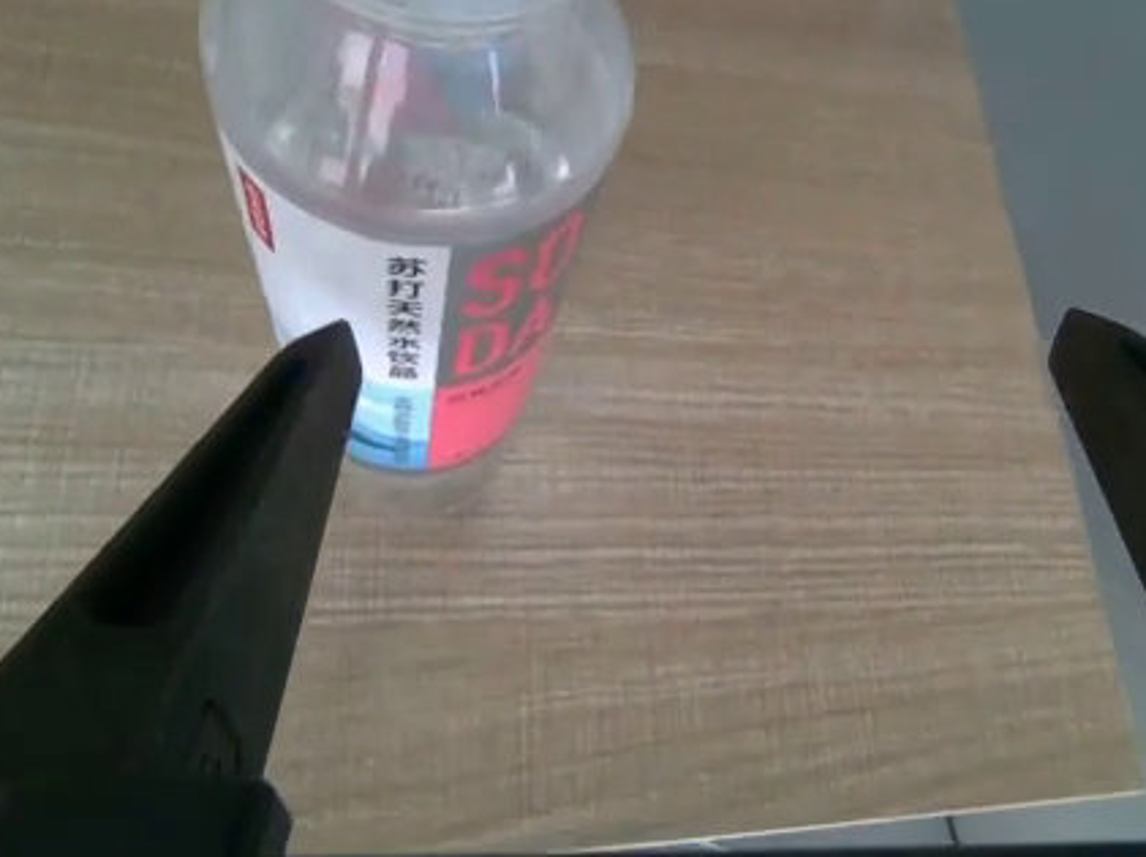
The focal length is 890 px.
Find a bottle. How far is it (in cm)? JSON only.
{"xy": [412, 31], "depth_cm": 9.4}
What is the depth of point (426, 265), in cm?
11.7
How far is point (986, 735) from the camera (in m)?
0.259
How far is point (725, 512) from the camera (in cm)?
26.7
